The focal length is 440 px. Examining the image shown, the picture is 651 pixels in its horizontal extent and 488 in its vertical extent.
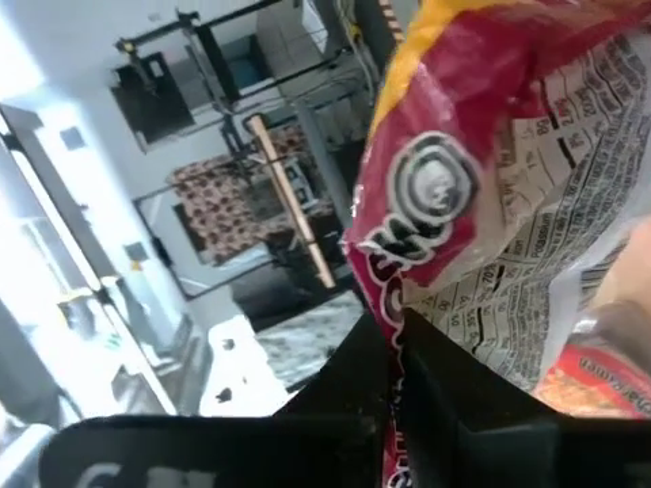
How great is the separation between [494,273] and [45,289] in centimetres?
361.5

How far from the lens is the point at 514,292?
116mm

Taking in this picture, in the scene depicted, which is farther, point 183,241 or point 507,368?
point 183,241

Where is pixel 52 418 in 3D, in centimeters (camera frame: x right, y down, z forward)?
(-174.3, 111.4, 284.7)

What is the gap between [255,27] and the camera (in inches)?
143.03

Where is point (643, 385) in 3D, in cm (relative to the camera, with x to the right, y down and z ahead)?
(20.9, 9.3, 27.5)

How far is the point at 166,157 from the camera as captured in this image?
156.72 inches

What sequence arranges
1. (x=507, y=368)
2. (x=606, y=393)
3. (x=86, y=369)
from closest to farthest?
(x=507, y=368), (x=606, y=393), (x=86, y=369)

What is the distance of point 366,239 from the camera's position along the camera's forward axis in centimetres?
9.3

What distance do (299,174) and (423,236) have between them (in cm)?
320.6

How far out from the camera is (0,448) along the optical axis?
8.136 feet

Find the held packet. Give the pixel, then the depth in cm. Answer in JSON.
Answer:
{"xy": [518, 204], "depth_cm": 10.1}

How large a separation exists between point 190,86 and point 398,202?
10.250ft

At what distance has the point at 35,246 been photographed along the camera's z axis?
3.167m

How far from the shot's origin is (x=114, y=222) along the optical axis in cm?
386.8

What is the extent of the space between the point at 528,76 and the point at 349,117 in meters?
3.177

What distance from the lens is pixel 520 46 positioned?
3.68 inches

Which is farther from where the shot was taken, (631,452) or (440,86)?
(440,86)
